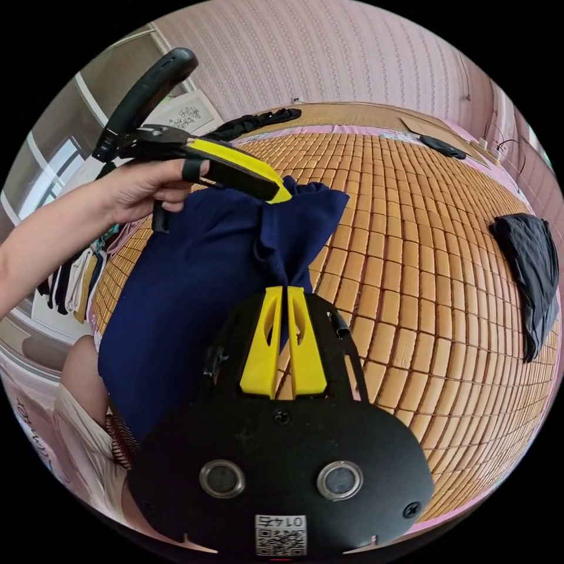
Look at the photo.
please estimate depth for the spot at pixel (x=393, y=163)
(a) 25.4 centimeters
(b) 15.3 centimeters
Answer: a
please estimate depth for the spot at pixel (x=170, y=261)
(a) 13.6 centimeters
(b) 57.7 centimeters
(c) 28.0 centimeters
Answer: c
please estimate depth for the spot at pixel (x=382, y=229)
(a) 27.7 centimeters
(b) 39.0 centimeters
(c) 19.6 centimeters
(d) 55.1 centimeters
Answer: c
please estimate depth for the spot at pixel (x=367, y=158)
(a) 42.6 centimeters
(b) 17.9 centimeters
(c) 27.6 centimeters
Answer: c
please estimate depth for the spot at pixel (x=389, y=240)
(a) 18.7 centimeters
(b) 38.1 centimeters
Answer: a
please estimate depth for the spot at pixel (x=187, y=368)
(a) 75.5 centimeters
(b) 36.9 centimeters
(c) 154.5 centimeters
(d) 18.0 centimeters
Answer: d
